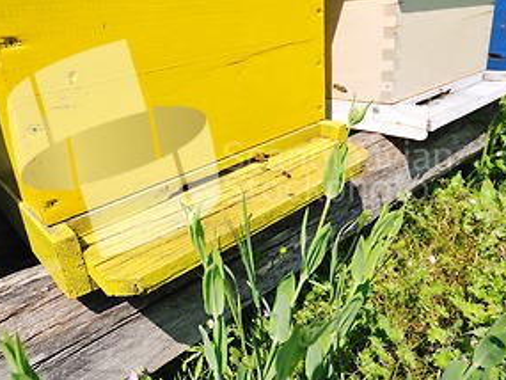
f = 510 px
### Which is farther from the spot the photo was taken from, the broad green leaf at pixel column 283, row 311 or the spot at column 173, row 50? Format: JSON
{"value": "spot at column 173, row 50"}

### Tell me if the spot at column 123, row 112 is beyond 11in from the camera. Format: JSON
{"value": true}

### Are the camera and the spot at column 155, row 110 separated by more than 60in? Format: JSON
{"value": false}

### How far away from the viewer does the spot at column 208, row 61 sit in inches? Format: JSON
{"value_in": 26.8}

